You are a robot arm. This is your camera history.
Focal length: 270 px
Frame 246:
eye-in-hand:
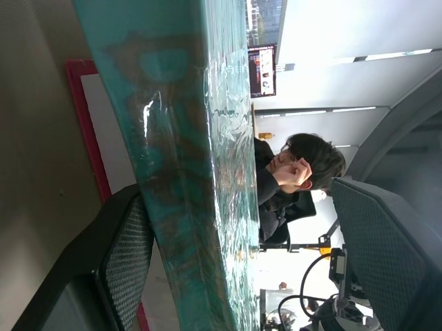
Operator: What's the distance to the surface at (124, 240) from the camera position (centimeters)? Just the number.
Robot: 6.7
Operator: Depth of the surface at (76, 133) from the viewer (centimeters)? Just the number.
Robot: 10.8
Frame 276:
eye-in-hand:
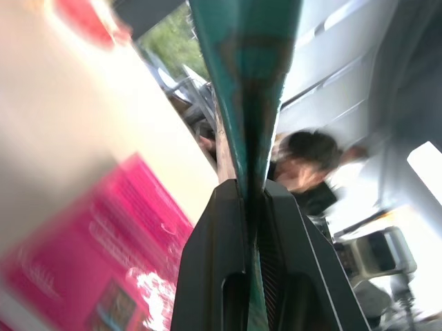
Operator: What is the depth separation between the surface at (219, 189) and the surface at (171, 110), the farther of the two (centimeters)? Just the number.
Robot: 60.1
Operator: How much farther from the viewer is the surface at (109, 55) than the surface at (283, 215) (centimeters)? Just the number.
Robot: 43.0
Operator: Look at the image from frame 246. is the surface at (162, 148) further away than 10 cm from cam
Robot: no
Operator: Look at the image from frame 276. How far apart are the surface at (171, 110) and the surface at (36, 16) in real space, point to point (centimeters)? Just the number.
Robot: 35.7
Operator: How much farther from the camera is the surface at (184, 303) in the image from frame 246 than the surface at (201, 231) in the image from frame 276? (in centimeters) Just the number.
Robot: 2.3
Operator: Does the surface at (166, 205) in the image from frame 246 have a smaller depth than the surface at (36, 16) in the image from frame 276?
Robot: yes
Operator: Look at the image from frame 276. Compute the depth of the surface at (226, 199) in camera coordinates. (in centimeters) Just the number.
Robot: 7.6
